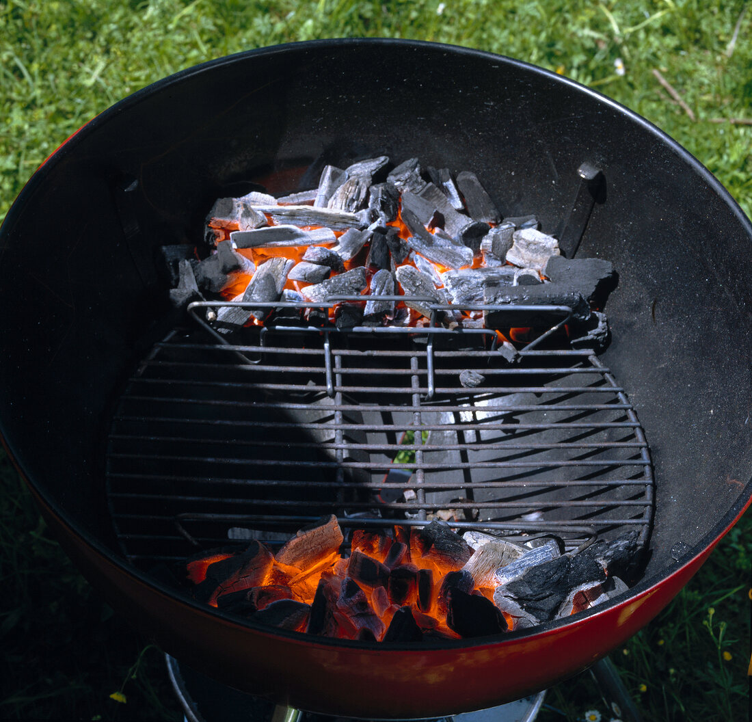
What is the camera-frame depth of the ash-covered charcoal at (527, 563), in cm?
131.5
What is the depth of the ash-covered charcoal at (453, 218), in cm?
150.6
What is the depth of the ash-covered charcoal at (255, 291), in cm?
144.4
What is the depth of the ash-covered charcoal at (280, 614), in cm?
126.5
